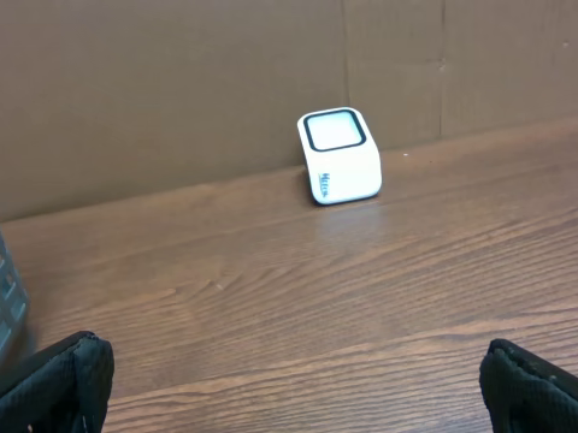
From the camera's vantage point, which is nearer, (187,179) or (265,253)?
(265,253)

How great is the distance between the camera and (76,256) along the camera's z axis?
19.27 inches

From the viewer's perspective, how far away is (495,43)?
0.58m

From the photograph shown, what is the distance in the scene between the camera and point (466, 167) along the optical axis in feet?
1.76

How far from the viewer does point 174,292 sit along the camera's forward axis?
398 mm

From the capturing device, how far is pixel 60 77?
1.792 ft

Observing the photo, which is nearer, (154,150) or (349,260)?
(349,260)

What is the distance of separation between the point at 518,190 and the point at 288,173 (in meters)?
0.32

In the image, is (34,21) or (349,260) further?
(34,21)

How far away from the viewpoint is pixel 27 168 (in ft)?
1.98

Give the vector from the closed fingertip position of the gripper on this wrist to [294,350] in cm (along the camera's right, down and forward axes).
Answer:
(0.4, 7.3, 21.6)

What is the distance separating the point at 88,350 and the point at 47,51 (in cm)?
57.8

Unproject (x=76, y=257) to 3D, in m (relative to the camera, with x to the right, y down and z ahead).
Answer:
(-0.264, 0.052, 0.487)

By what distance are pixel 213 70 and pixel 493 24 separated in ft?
1.36

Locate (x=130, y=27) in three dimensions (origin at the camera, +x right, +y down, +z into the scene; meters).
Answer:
(-0.212, -0.254, 0.524)

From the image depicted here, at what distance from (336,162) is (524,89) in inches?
14.77

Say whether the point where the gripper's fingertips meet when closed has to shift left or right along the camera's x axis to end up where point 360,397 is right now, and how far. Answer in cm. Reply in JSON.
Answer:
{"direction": "right", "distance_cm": 4.9}

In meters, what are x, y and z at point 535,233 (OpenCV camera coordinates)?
(0.249, 0.018, 0.391)

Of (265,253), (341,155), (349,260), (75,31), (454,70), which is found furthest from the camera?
(454,70)

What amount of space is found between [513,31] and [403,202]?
334 millimetres

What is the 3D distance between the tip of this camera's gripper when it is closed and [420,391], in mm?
210

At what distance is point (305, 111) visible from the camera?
0.60m

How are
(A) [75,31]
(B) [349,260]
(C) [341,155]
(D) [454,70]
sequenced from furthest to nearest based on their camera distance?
(D) [454,70] → (A) [75,31] → (C) [341,155] → (B) [349,260]

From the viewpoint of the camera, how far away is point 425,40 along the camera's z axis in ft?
1.86

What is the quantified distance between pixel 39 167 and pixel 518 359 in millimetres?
691

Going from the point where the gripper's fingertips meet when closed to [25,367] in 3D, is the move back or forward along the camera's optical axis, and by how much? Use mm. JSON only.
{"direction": "back", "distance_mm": 22}

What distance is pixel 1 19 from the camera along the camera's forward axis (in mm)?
505
